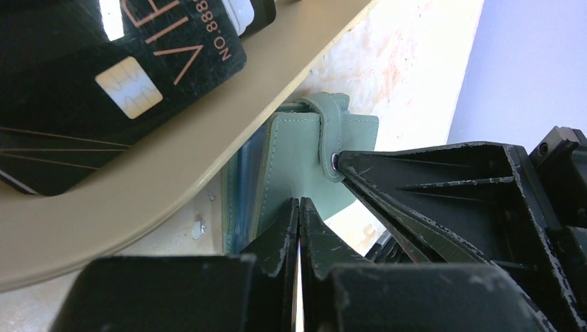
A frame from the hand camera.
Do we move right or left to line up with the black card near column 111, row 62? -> Left.
